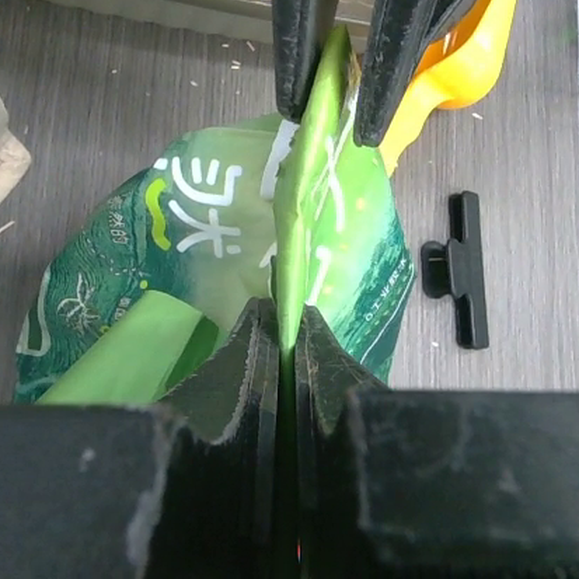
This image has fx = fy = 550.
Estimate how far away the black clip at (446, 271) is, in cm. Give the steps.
Actual span ≈ 4.0 cm
Endpoints: (423, 273), (483, 269)
Apparent span = √((483 - 423)² + (273 - 269)²) = 60 px
Distance from the camera = focal length × actual span / apparent span = 550 × 4.0 / 60 = 36.7 cm
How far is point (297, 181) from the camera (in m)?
0.12
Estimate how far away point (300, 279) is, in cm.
12.0
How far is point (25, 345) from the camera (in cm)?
19.6
